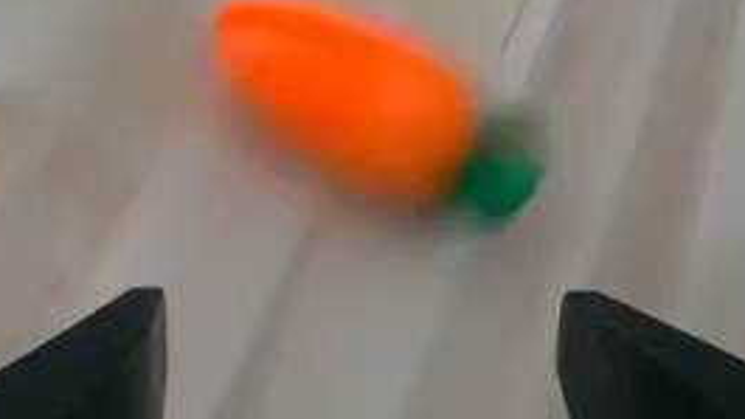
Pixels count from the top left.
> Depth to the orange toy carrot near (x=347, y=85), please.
It's about 222 mm away.
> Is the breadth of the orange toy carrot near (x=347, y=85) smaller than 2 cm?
No
